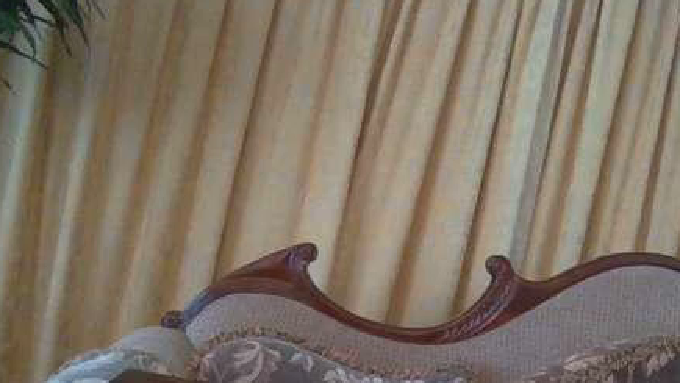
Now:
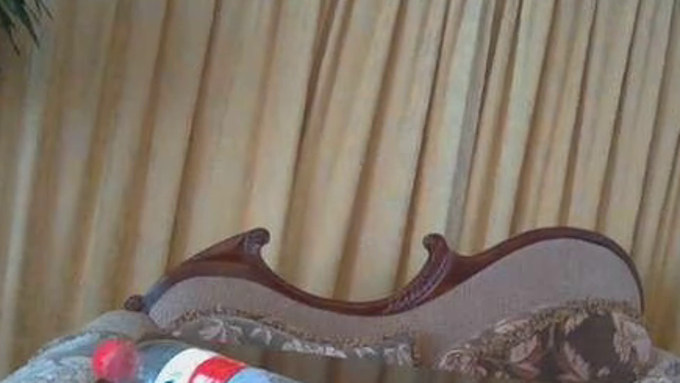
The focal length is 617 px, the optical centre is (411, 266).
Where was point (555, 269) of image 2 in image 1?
[635, 300]
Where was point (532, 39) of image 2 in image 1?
[611, 47]
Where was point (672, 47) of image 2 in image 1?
out of view
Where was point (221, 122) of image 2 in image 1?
[275, 131]
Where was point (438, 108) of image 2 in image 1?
[506, 120]
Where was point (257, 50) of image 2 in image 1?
[315, 56]
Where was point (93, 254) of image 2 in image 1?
[138, 265]
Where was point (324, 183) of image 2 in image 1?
[380, 198]
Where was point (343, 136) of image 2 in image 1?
[402, 148]
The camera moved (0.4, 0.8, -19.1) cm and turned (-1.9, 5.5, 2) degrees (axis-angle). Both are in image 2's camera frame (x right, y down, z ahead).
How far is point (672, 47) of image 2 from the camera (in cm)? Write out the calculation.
Same point in image 1: out of view, so can't triangulate
Depth by eye ≈ 276.1 cm
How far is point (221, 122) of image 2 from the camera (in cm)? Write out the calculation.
Same point in image 1: (275, 131)
Lens distortion: small
With the camera's turn undone = (275, 131) rotated by (1.9, -5.5, -2) degrees = (205, 112)
Shift in x = 205 - 221 = -16 px
Pixels from centre = 205 - 411 = -206 px
Depth = (focal length · move right - pixels from centre · move ahead) / shift = (617 · 0.4 - (-206) · (-19.1)) / (-16) = (246.8 - 3934.6) / (-16) = -3687.8 / (-16) = 230.5 cm
